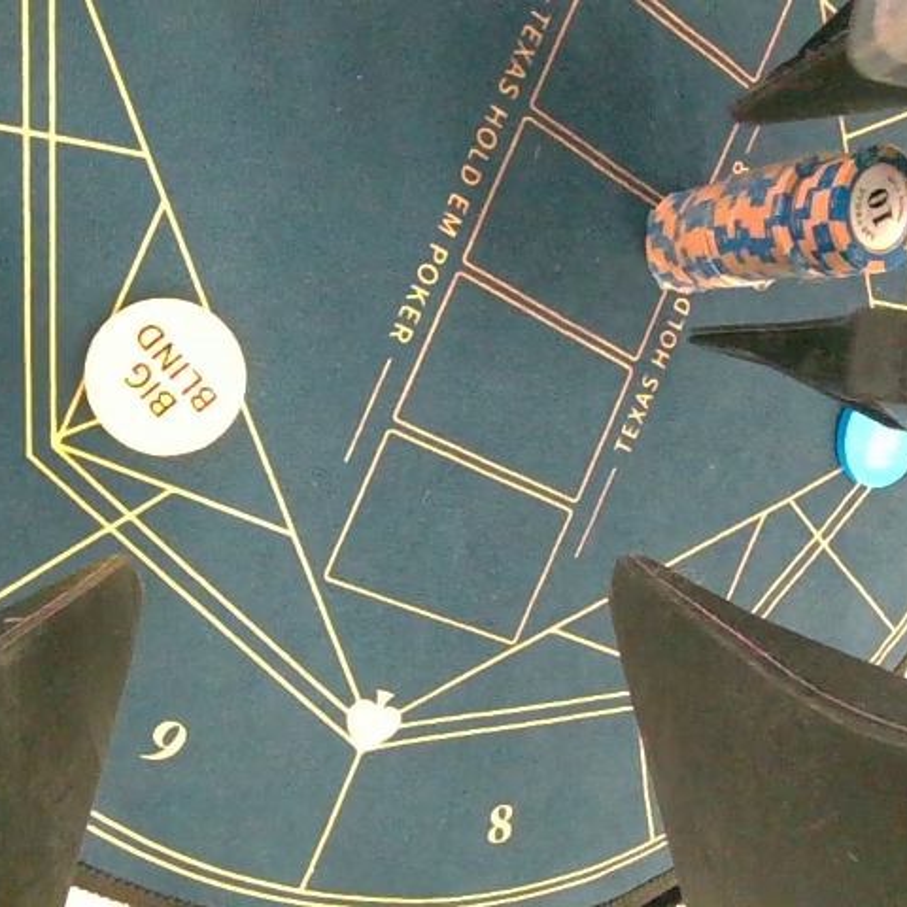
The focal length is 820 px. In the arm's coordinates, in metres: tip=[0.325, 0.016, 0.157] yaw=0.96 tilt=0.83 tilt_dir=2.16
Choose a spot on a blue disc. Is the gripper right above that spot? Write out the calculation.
Blue disc: pixel (879, 448)
Where the gripper would land: (237, 472)
Gap right in the image: about 0.302 m
Gap up in the image: about -0.003 m
Image right, in the arm's axes = (cos(yaw), sin(yaw)) = (cos(0.96), sin(0.96)) = (0.574, 0.819)
Image up, in the arm's axes = (-sin(yaw), cos(yaw)) = (-0.819, 0.574)
Move = gap right * image right + gap up * image up = 0.302 * (0.574, 0.819) + (-0.003) * (-0.819, 0.574) = (0.176, 0.246) m
Target = tip + move = (0.325, 0.016) + (0.176, 0.246) = (0.501, 0.262) m
Distance to move = sqrt(0.176^2 + 0.246^2) = 0.302 m
Lined up (within 0.02 m)? 0.302 >= 0.02, so no
